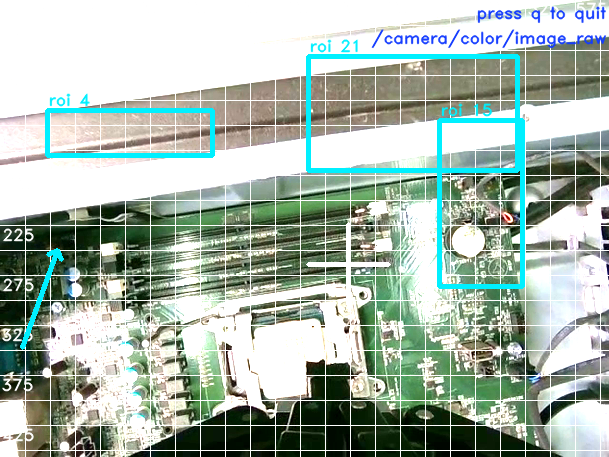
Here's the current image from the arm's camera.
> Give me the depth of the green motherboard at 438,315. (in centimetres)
about 22.7 cm
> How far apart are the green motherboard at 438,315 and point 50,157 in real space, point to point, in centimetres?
about 21.3 cm
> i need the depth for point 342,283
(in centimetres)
about 22.2 cm
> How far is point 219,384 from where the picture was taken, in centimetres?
about 22.0 cm
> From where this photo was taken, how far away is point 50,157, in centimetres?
about 7.1 cm
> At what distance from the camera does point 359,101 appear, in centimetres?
about 7.3 cm
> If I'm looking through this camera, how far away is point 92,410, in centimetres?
about 21.6 cm
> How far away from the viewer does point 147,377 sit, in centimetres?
about 21.8 cm
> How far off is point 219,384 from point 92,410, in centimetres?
about 7.4 cm
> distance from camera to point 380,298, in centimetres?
about 22.5 cm
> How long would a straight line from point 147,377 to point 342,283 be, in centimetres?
about 12.6 cm
